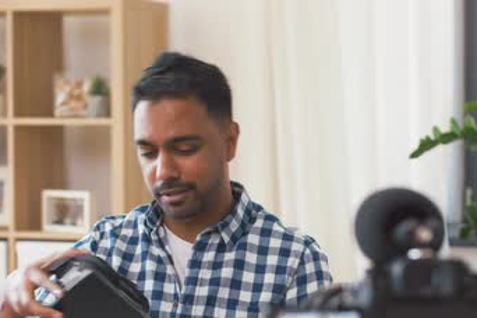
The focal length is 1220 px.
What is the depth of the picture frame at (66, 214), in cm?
350.8
